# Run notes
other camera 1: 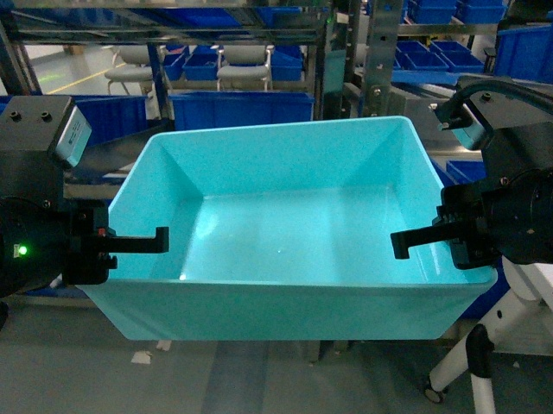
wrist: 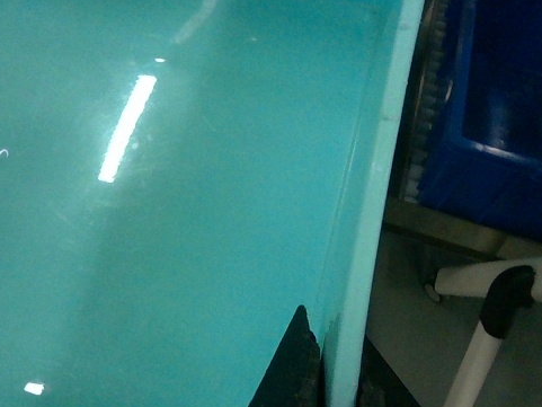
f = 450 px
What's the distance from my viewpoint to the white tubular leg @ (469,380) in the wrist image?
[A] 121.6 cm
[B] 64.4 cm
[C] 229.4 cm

[B] 64.4 cm

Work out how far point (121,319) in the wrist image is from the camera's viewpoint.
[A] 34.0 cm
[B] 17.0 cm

[B] 17.0 cm

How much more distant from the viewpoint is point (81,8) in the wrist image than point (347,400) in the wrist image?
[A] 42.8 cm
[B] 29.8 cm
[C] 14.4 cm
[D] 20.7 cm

[C] 14.4 cm

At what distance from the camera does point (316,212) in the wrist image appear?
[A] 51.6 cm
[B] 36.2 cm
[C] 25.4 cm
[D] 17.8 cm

[D] 17.8 cm

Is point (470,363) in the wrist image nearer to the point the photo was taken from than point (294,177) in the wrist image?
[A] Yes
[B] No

[B] No

